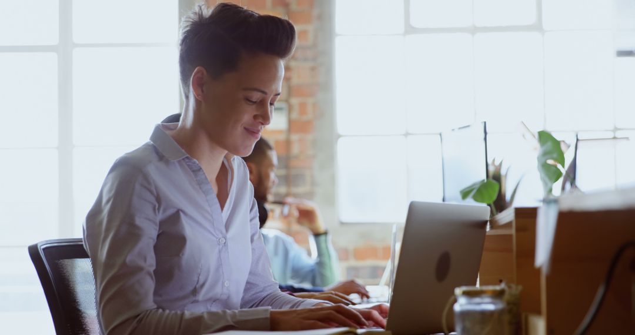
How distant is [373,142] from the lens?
3.93 m

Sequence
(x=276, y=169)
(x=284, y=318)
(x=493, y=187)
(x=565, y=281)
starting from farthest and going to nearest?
1. (x=276, y=169)
2. (x=493, y=187)
3. (x=284, y=318)
4. (x=565, y=281)

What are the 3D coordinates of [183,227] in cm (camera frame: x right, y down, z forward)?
(-26, 12, 144)

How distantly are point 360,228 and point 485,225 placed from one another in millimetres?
2519

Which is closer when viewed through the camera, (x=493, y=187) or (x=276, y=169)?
(x=493, y=187)

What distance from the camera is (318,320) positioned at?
1255mm

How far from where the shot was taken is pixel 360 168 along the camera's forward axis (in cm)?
394

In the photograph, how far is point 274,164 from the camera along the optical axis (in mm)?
3410

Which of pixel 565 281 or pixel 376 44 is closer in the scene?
pixel 565 281

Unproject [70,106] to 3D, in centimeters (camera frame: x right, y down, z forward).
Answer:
(-132, -33, 396)

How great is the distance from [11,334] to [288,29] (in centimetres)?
298

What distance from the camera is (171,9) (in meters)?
4.02

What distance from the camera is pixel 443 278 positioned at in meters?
1.33

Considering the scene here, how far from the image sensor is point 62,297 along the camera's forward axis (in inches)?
63.0

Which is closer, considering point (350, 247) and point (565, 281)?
point (565, 281)

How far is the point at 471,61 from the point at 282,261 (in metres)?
1.47

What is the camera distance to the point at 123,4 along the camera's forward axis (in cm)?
404

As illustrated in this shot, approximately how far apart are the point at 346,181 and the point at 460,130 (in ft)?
6.18

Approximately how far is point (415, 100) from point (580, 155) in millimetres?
1798

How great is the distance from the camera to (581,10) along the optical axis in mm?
3941

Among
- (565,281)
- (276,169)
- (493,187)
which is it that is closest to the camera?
(565,281)

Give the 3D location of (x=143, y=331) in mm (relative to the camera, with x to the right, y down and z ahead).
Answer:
(-299, 281, 1270)

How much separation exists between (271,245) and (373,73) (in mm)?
1089
